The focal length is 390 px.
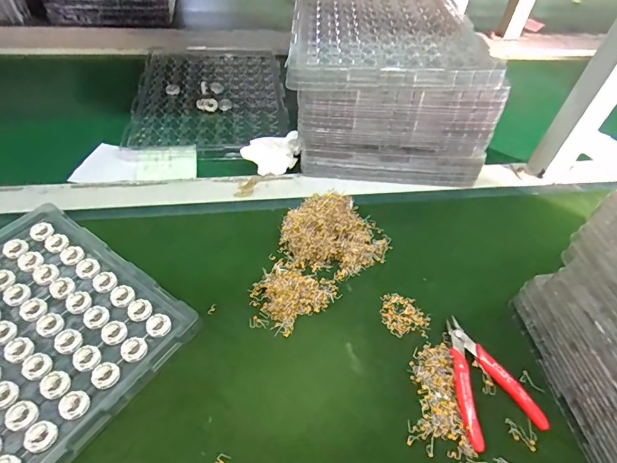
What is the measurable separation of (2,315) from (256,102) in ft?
1.61

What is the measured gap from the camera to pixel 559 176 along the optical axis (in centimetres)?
60.8

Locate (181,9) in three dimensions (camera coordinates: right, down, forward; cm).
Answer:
(-36.5, -63.6, 112.8)

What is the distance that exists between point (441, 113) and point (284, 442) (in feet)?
1.36

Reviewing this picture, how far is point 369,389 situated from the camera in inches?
15.25

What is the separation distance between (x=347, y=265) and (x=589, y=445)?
283 mm

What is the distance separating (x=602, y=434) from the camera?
347mm

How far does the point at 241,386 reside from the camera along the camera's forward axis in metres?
0.38

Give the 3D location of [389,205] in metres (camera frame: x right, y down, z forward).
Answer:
(0.115, -0.037, 0.557)

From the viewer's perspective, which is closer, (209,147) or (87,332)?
(87,332)

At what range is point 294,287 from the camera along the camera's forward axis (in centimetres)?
42.9

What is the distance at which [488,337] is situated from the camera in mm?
430

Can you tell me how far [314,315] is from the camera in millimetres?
430

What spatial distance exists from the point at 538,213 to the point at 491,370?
26.1 cm

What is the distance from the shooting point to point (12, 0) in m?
0.82

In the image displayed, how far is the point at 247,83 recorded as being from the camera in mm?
740

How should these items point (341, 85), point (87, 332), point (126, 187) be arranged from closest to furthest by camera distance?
point (87, 332) → point (341, 85) → point (126, 187)

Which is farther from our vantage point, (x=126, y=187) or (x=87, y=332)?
(x=126, y=187)

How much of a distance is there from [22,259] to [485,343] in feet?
1.69

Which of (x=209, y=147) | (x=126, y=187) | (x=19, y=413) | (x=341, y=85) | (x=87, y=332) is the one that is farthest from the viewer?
(x=209, y=147)

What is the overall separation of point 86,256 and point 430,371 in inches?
15.47

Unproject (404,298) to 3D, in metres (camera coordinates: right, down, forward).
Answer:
(0.110, 0.077, 0.450)

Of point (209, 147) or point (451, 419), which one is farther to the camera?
point (209, 147)
